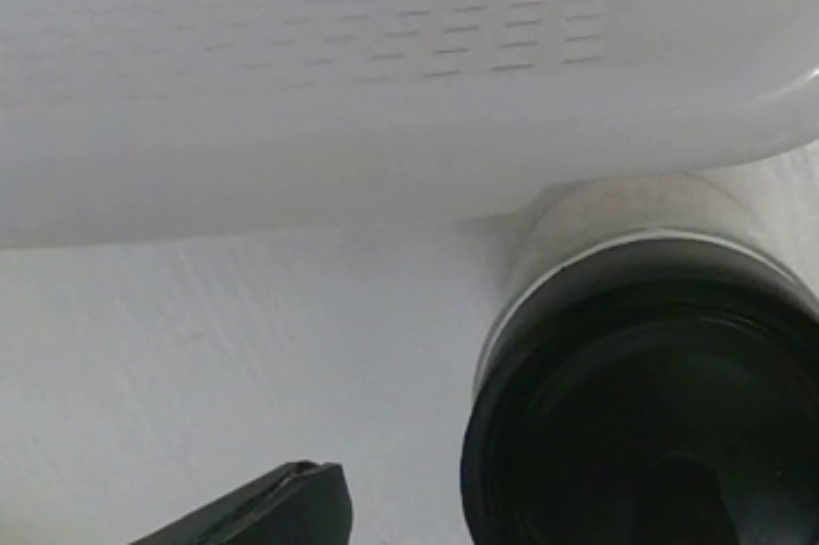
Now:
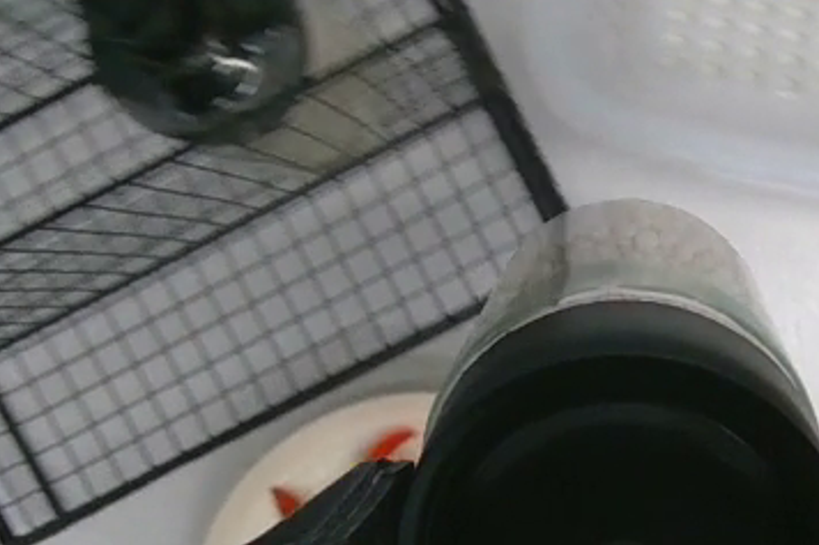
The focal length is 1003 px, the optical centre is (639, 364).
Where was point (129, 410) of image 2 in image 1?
out of view
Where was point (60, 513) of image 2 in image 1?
out of view
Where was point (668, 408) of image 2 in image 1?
moved
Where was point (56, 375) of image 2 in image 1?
out of view
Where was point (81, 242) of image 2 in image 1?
out of view
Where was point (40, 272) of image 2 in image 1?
out of view
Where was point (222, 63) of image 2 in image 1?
out of view
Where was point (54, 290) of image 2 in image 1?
out of view
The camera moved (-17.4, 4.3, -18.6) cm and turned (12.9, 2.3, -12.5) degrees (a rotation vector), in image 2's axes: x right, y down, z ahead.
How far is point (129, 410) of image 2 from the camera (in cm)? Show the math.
Same point in image 1: out of view, so can't triangulate
Depth by eye ≈ 42.5 cm
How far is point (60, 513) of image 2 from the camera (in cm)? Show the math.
Same point in image 1: out of view, so can't triangulate
Depth by eye ≈ 42.7 cm
